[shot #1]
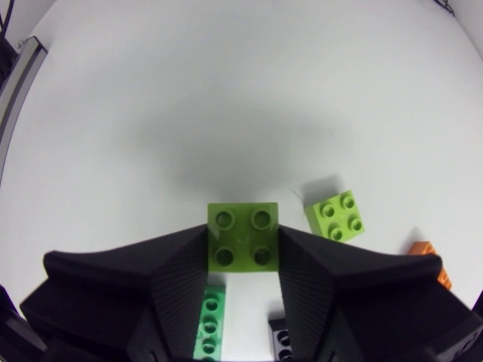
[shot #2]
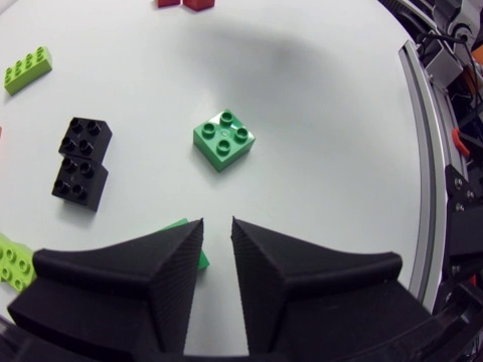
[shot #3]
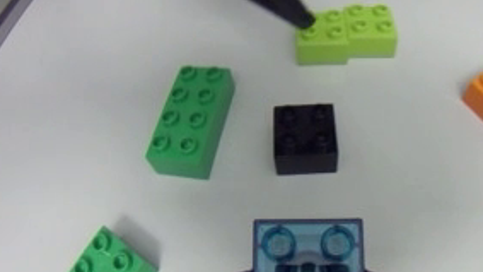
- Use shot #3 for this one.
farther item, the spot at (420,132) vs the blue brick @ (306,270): the spot at (420,132)
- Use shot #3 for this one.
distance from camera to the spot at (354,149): 203 millimeters
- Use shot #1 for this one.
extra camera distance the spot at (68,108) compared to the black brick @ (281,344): 51 millimeters
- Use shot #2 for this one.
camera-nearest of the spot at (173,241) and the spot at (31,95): the spot at (173,241)
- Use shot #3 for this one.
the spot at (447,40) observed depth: 238 millimeters
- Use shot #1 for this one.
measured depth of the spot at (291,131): 171 millimeters
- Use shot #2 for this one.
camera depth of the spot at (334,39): 262 millimeters
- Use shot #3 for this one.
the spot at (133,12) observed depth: 308 millimeters
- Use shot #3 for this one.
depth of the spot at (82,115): 253 millimeters
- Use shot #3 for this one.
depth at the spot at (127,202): 210 millimeters
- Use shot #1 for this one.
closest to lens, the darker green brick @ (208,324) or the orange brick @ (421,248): the darker green brick
